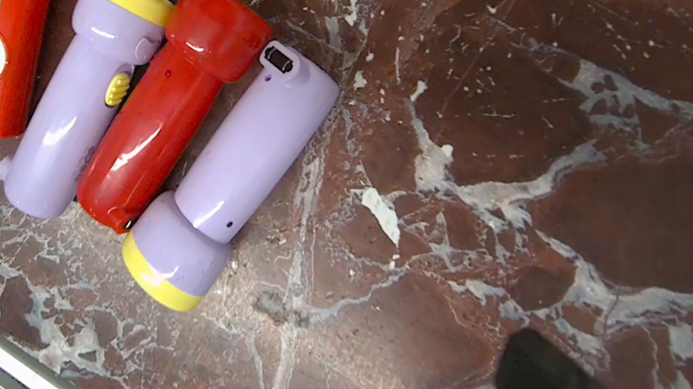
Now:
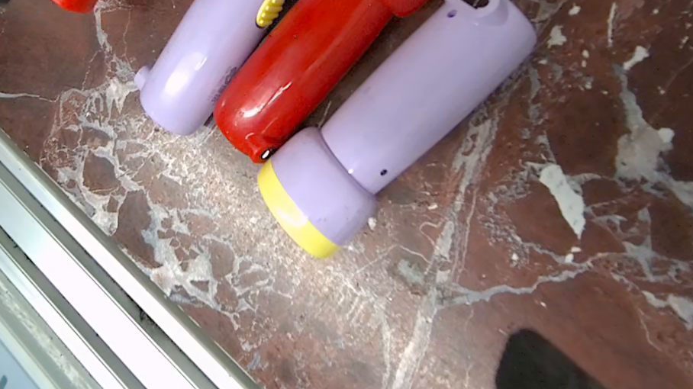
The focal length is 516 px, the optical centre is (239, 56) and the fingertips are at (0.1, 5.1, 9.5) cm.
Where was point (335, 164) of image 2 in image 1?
[186, 225]
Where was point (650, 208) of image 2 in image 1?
[444, 212]
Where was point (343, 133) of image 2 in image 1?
[192, 196]
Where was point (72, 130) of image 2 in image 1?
out of view
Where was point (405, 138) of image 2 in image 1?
[243, 191]
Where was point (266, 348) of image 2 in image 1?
out of view
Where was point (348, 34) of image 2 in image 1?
[186, 106]
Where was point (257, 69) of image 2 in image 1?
[112, 147]
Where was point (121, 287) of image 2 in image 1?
[11, 375]
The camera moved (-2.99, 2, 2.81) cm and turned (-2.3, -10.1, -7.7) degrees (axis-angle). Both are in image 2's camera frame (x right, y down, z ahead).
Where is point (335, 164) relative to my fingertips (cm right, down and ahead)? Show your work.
Same point in image 1: (186, 225)
Lens distortion: small
Without the rotation = (186, 225) rotated by (2.3, 10.1, 7.7) degrees = (257, 199)
Parallax in x = 257 − 335 = -78 px
Pixels from centre = 257 − 239 = 18 px
Depth = (focal length × move right − pixels from centre × move ahead) ÷ parallax = (516 × (-2.99) − 18 × 2.81) ÷ (-78) = (-1542.84 − 50.58) ÷ (-78) = -1593.42 ÷ (-78) = 20.4 cm
Right of the camera ≈ 3.8 cm
Down from the camera ≈ 4.0 cm
Offset = (right, down, depth) − fingertips = (3.8, 4.0, 20.4) − (0.1, 5.1, 9.5) = (3.7, -1.1, 10.9) cm
If I closed now, would that point be between the fingertips? no
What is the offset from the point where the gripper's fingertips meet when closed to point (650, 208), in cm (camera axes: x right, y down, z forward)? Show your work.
Same point in image 1: (444, 212)
Lens distortion: small
Without the rotation = (444, 212) rotated by (2.3, 10.1, 7.7) degrees = (530, 237)
Parallax in x = 530 − 650 = -120 px
Pixels from centre = 530 − 239 = 291 px
Depth = (focal length × move right − pixels from centre × move ahead) ÷ parallax = (516 × (-2.99) − 291 × 2.81) ÷ (-120) = (-1542.84 − 817.71) ÷ (-120) = -2360.55 ÷ (-120) = 19.7 cm
Right of the camera ≈ 15.8 cm
Down from the camera ≈ 5.4 cm
Offset = (right, down, depth) − fingertips = (15.8, 5.4, 19.7) − (0.1, 5.1, 9.5) = (15.7, 0.3, 10.2) cm
If I closed now, would that point be between the fingertips? no
